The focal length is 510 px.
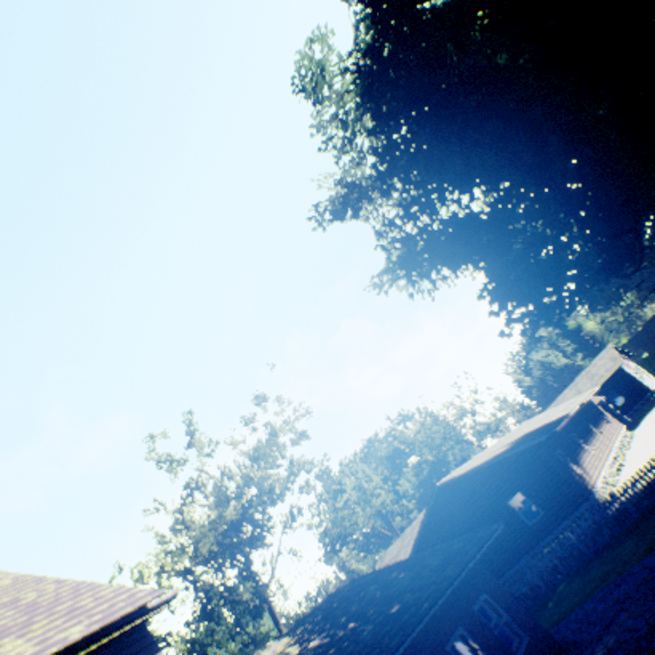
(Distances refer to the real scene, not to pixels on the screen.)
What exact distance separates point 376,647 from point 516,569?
1975cm

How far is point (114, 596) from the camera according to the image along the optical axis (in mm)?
9184

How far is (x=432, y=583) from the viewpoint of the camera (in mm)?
12448

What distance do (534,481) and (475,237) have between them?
13.5 metres

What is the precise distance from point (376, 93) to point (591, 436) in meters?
25.4

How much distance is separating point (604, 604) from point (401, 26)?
25.3 metres

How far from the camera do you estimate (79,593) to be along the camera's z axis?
9.74 metres

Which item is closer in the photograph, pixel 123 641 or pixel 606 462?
pixel 123 641

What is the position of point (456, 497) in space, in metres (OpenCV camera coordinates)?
(7.16, 9.57, 27.96)

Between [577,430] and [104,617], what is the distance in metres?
31.9

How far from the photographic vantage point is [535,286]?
29.3 m

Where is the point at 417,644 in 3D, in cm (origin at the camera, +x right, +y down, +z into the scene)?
(210, 741, 1138)

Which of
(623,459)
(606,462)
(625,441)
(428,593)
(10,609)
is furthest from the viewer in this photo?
(625,441)

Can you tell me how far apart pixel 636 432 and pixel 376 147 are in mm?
31246

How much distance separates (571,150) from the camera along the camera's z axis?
25425 millimetres

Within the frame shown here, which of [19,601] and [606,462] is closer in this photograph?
[19,601]

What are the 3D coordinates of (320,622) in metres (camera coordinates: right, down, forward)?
(-0.22, 8.67, 14.32)

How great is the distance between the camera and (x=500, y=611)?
13.9 metres

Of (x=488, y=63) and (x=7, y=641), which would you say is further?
(x=488, y=63)

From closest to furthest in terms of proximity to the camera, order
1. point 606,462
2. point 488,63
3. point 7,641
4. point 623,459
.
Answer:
point 7,641 < point 488,63 < point 606,462 < point 623,459

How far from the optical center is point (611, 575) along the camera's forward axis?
53.0 ft

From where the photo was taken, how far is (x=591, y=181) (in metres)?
23.9

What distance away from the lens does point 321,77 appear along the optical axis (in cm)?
2902
